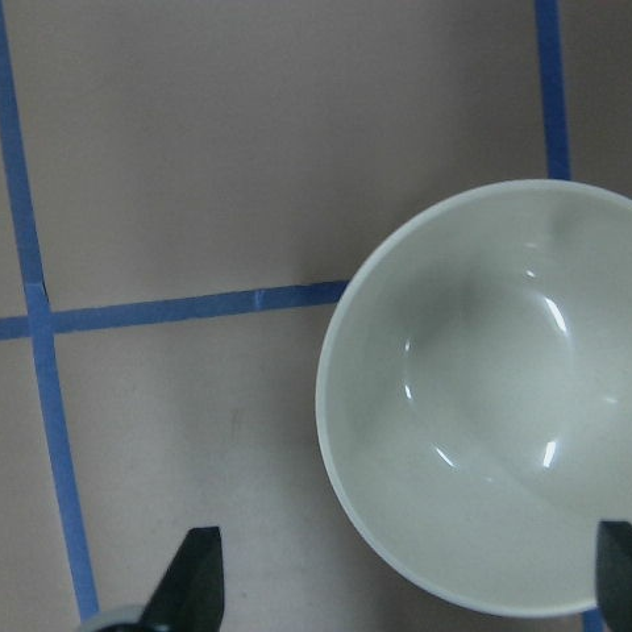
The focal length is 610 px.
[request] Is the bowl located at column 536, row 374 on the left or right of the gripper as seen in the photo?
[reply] Right
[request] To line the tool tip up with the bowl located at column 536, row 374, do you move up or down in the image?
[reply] Up
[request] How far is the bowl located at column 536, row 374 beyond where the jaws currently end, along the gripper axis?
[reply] About 9 cm
